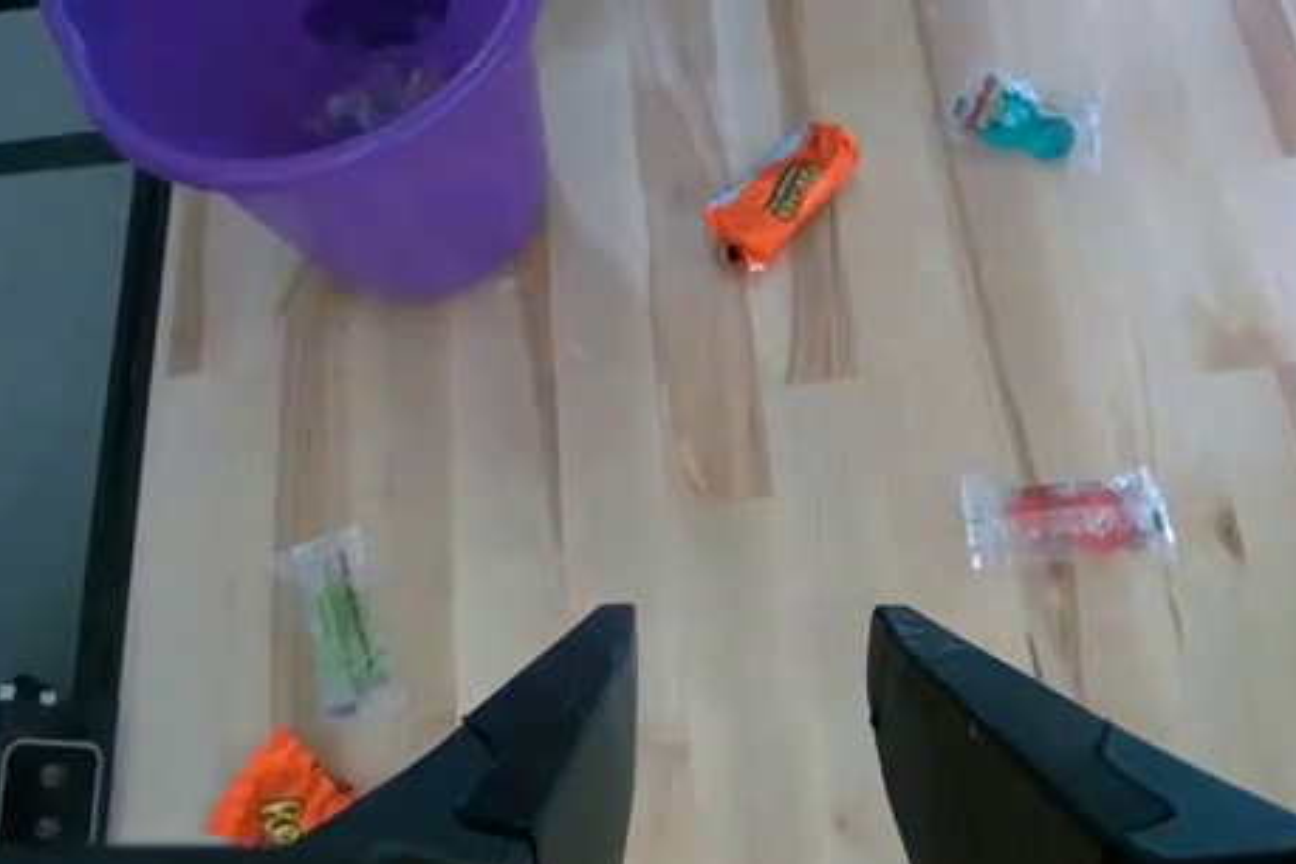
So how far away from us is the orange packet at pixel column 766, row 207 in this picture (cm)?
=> 39.7 cm
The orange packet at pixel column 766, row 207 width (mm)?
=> 32 mm
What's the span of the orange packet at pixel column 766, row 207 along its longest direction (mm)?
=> 80 mm
